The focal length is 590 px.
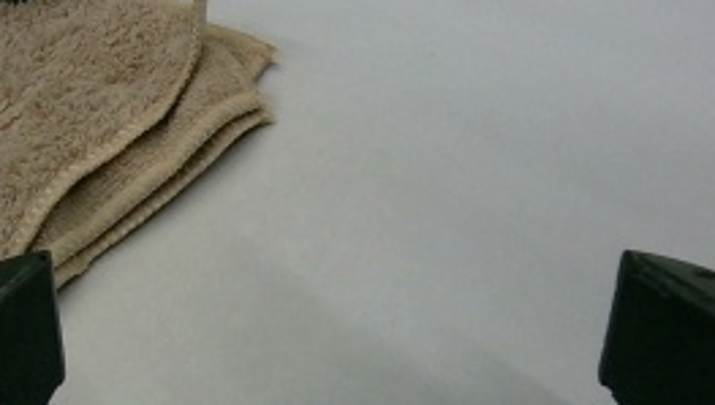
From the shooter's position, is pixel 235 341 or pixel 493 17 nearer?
pixel 235 341

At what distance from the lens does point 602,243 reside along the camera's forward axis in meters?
0.15

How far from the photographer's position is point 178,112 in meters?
0.17

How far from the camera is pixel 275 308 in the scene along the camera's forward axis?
5.69 inches

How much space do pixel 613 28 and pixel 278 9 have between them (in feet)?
0.37

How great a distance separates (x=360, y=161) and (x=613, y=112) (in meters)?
0.07

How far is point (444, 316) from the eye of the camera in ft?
0.46

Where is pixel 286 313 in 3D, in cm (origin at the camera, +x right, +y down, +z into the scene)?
(-1.8, 2.7, 14.4)

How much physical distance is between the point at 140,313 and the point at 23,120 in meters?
0.08

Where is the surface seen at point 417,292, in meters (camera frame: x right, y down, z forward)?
(0.014, 0.022, 0.145)

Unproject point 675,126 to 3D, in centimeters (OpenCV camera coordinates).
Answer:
(8.3, -2.0, 16.9)

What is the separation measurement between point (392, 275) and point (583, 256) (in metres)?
0.04

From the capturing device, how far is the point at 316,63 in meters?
0.20

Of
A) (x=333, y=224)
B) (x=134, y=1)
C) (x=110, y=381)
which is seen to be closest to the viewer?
(x=110, y=381)

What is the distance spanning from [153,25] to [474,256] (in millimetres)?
132

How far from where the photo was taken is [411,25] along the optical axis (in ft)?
0.68

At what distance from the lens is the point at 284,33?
0.21 metres

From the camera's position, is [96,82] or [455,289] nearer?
[455,289]

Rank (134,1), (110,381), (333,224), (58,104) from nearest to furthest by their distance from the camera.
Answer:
1. (110,381)
2. (333,224)
3. (58,104)
4. (134,1)

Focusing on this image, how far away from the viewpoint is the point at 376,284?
14.7 cm

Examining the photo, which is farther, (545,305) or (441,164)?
(441,164)

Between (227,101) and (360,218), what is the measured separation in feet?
0.18

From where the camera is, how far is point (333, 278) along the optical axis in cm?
14.9
